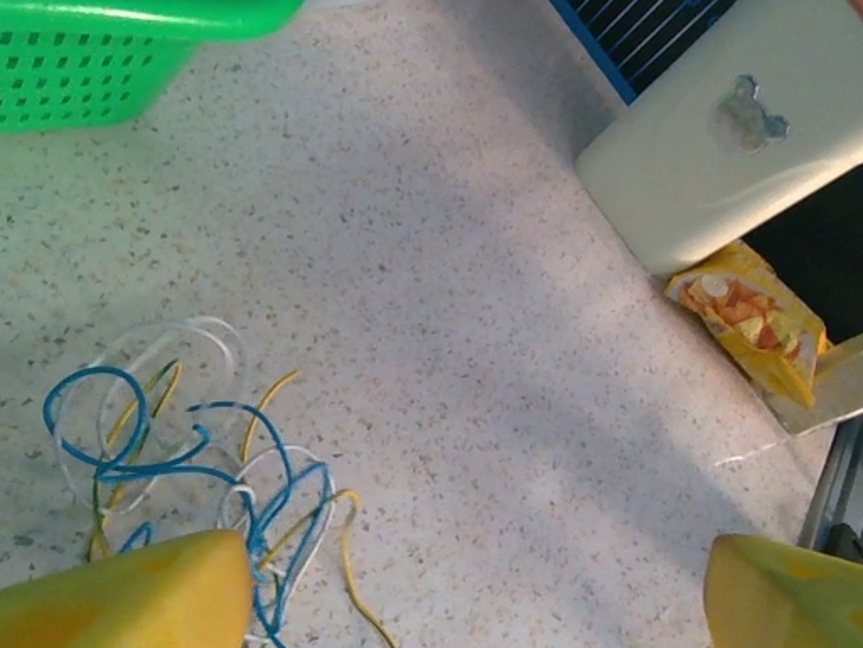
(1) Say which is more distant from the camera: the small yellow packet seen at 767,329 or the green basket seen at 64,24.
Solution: The small yellow packet, it's more distant.
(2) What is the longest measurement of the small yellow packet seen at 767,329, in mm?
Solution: About 110 millimeters, I think.
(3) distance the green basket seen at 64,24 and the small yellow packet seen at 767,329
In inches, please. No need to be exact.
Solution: Straight line: 18 inches.
